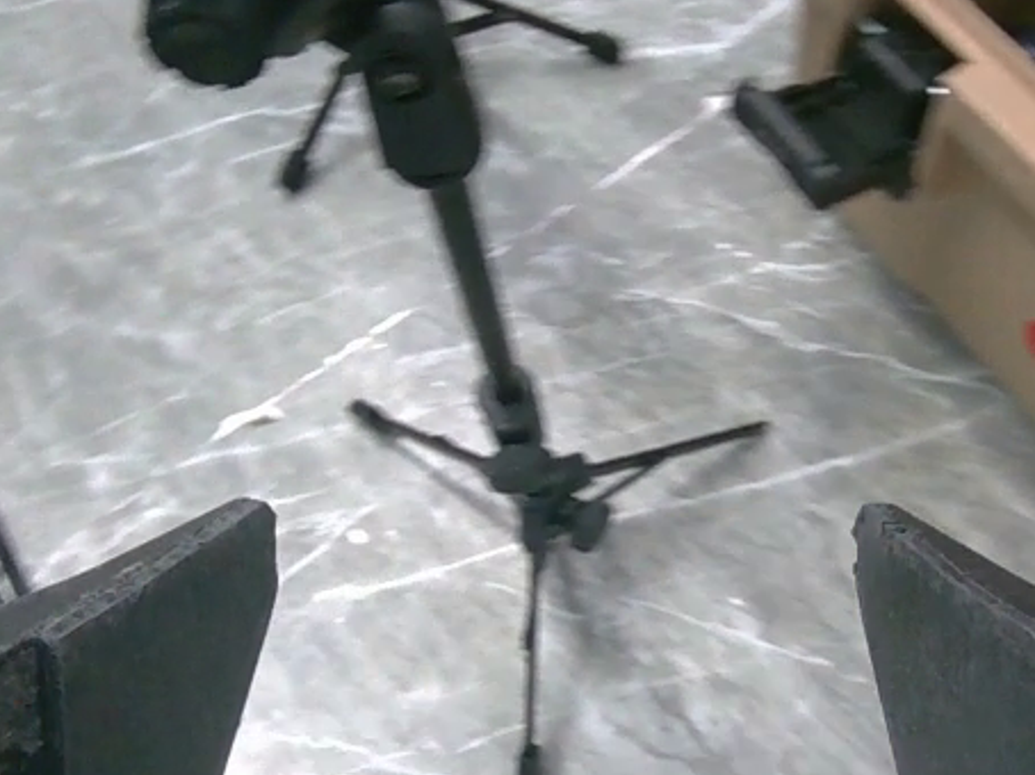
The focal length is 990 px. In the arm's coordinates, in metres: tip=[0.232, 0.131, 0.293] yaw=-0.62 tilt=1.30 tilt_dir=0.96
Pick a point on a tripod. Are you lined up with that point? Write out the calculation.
Tripod: at (406, 64)
Spot straight below the gripper: (624, 739)
Error right in the picture ≈ -0.026 m
Error up in the picture ≈ 0.080 m
Picture right, in the arm's axes = (cos(yaw), sin(yaw)) = (cos(-0.62), sin(-0.62)) = (0.814, -0.581)
Picture up, in the arm's axes = (-sin(yaw), cos(yaw)) = (0.581, 0.814)
Move = error right × picture right + error up × picture up = -0.026 × (0.814, -0.581) + 0.080 × (0.581, 0.814) = (0.025, 0.080) m
New position = tip + move = (0.232, 0.131) + (0.025, 0.080) = (0.257, 0.211) m
Distance to move = √(0.025² + 0.080²) = 0.084 m
Lined up (within 0.02 m)? 0.084 ≥ 0.02, so no
